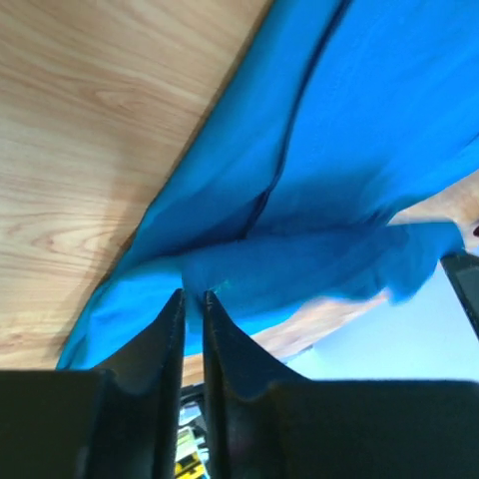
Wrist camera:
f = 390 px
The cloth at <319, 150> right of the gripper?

Yes

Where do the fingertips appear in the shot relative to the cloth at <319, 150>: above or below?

Below

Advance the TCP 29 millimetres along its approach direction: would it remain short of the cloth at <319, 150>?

Yes

